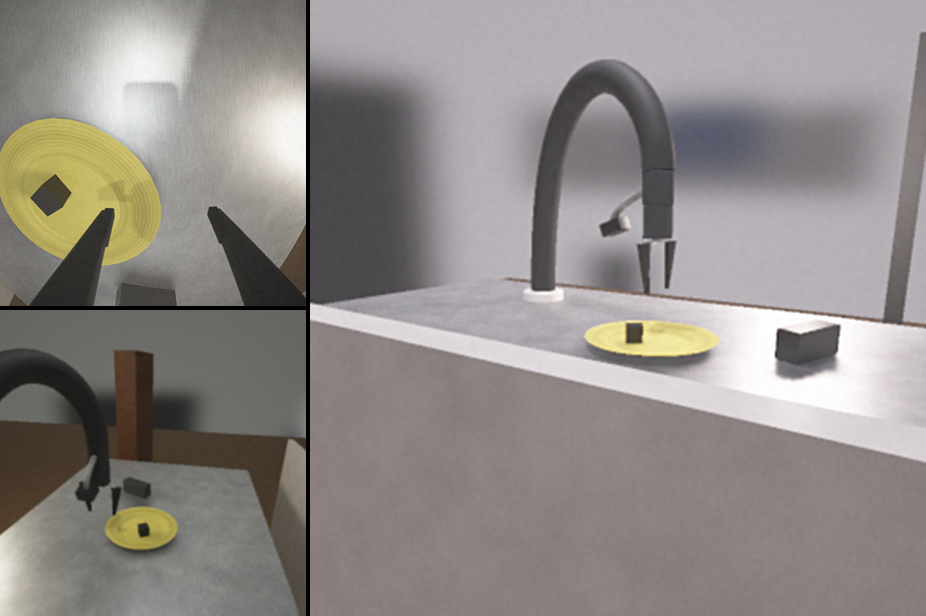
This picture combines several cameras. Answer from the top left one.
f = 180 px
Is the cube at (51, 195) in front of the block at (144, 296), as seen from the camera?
yes

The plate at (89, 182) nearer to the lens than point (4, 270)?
yes

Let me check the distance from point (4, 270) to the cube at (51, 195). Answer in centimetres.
about 38.2cm

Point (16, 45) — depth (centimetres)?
about 12.5cm

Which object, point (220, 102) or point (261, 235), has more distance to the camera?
point (261, 235)

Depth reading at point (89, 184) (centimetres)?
about 17.7cm

